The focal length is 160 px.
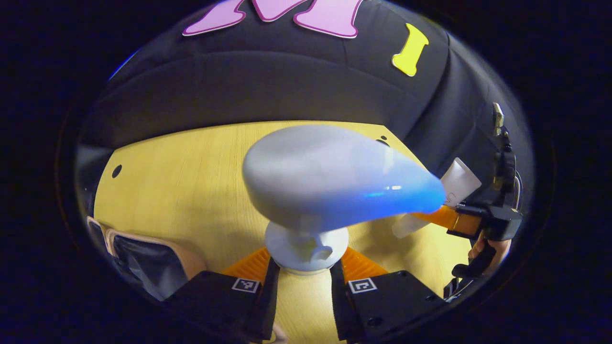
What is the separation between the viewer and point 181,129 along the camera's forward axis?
293 millimetres

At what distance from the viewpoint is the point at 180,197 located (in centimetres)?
23.4

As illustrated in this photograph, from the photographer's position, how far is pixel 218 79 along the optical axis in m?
0.218

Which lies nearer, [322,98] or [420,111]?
[322,98]

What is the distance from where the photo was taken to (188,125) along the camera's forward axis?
0.969 feet

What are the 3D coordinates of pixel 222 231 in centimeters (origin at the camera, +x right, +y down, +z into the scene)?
(-15.0, 11.0, 22.0)

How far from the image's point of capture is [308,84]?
310mm

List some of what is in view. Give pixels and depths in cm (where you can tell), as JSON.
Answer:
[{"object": "pump bottle", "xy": [306, 248]}, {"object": "case", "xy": [143, 258]}, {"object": "tabletop", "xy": [181, 181], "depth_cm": 25.5}]

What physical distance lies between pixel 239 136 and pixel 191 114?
15.3 cm

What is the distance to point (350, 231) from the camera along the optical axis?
26.0 cm

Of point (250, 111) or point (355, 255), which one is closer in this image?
point (355, 255)

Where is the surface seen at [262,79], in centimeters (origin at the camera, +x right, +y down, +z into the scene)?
(-10.2, -23.6, 26.2)

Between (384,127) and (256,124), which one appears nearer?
(256,124)

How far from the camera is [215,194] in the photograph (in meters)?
0.263

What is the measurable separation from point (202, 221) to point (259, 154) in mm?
259

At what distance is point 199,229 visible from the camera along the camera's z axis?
20.8cm

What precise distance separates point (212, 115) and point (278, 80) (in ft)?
0.624

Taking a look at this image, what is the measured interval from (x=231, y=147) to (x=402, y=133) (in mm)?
727
